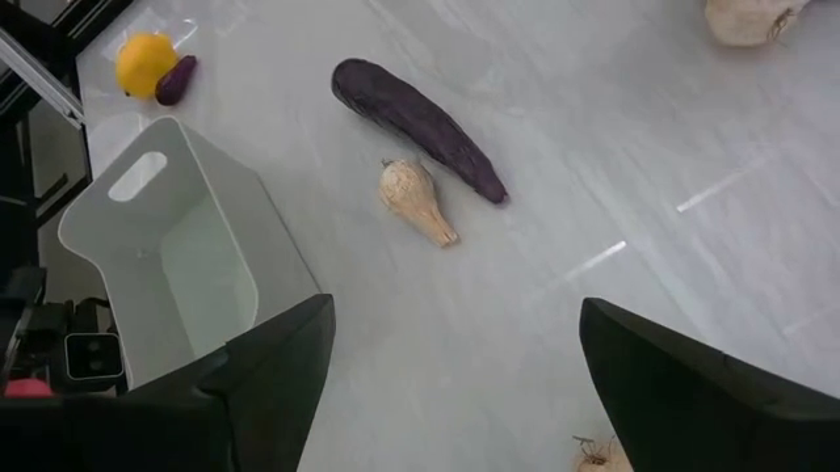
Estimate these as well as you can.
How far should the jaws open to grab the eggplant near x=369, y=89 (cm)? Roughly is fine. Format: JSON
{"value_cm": 3}
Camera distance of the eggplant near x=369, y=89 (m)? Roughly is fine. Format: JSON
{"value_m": 0.30}
